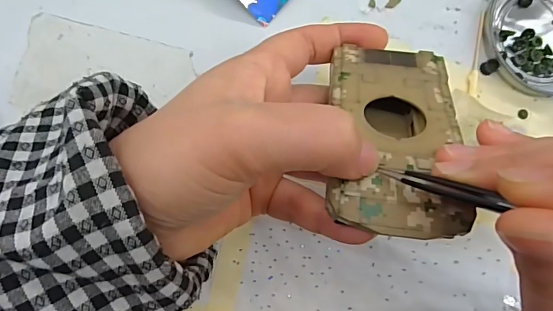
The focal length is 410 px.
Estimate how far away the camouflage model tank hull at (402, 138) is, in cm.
16.0
